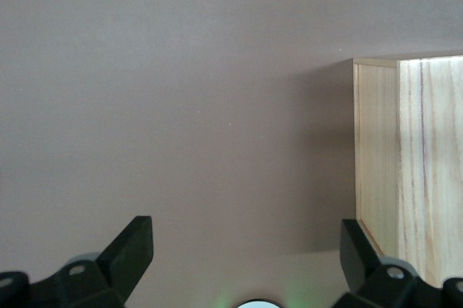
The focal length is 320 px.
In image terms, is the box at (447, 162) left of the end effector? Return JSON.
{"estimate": false}
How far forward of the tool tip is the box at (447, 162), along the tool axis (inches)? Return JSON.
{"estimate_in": 10.8}
